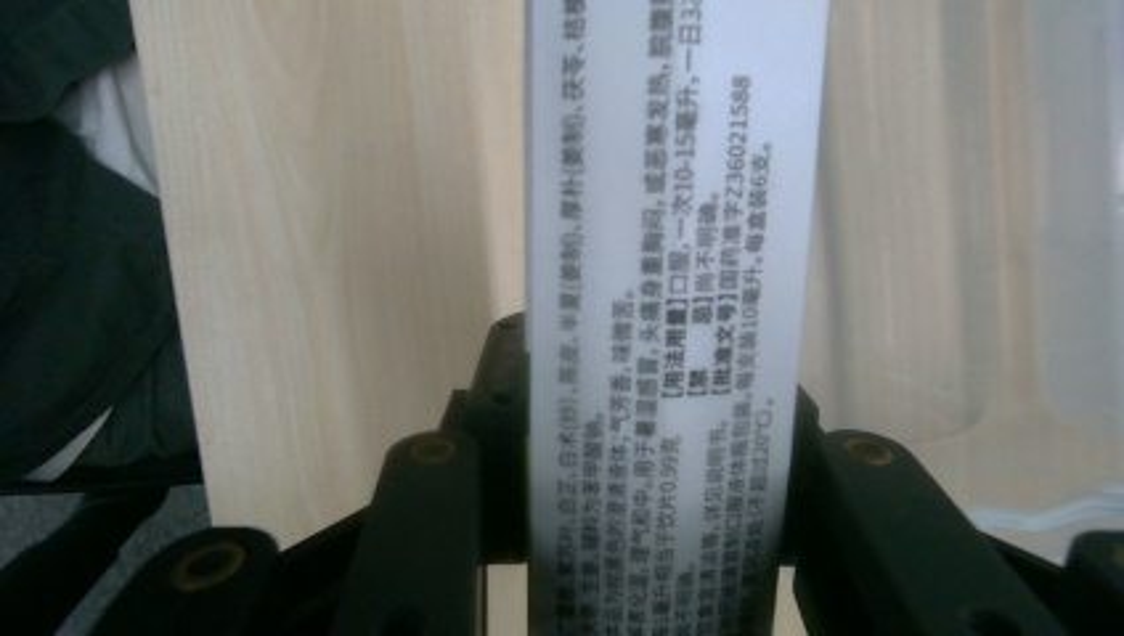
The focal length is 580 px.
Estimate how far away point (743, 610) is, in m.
0.075
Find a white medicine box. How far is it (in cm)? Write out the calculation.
Location: (669, 266)
Edges: (528, 318), (801, 318)
Size in the image = 801 − 528 = 273 px
Physical size ≈ 3.1 cm
Depth = focal length × physical size ÷ size in the image = 580 × 3.1 ÷ 273 = 6.6 cm
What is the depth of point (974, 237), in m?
0.303
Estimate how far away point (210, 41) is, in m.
0.244
